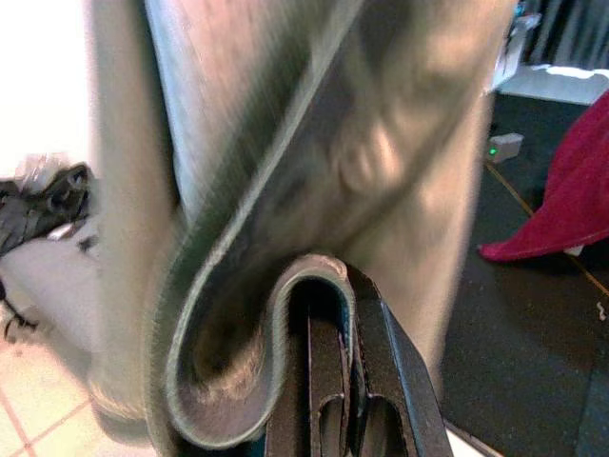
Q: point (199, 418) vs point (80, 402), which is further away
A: Point (80, 402).
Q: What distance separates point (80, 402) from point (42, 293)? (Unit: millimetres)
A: 306 mm.
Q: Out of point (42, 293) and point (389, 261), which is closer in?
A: Point (389, 261).
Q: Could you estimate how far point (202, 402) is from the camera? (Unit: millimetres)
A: 78 mm.
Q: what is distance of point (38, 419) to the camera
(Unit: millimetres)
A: 920 mm.
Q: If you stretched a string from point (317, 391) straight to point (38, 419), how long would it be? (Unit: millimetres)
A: 1153 mm.
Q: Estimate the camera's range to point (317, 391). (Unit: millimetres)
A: 66 mm.
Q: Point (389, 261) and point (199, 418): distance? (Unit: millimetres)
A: 61 mm.
